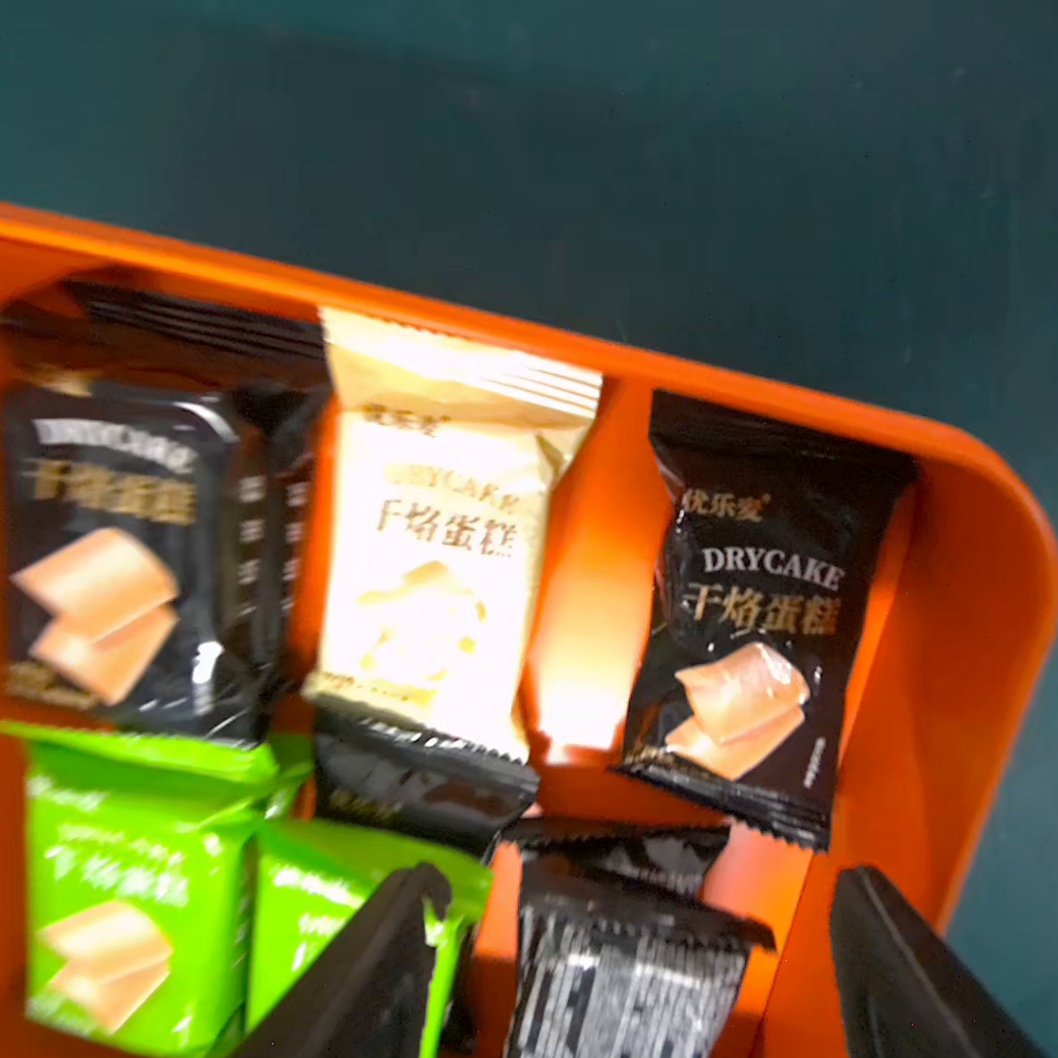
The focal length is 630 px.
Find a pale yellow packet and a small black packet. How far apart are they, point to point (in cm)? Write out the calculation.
Pale yellow packet: pixel (463, 417), depth ≈ 13.0 cm
Small black packet: pixel (652, 854), depth ≈ 14.5 cm
Difference across the image ≈ 9.9 cm
Depth difference = 14.5 - 13.0 = 1.5 cm
Straight-line distance = √(difference across the image² + depth difference²) = √(9.9² + 1.5²) = 10.0 cm
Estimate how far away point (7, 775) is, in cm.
13.4
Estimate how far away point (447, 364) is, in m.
0.12
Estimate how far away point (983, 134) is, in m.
0.12
